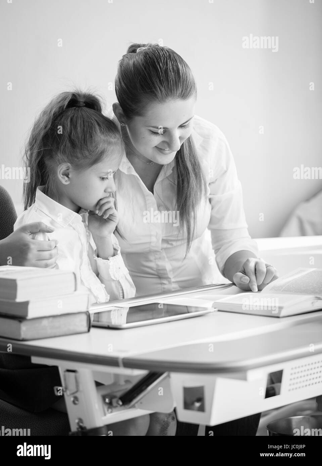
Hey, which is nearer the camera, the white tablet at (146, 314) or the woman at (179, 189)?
the white tablet
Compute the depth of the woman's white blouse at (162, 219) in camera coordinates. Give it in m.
1.91 meters
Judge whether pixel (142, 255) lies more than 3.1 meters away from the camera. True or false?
false
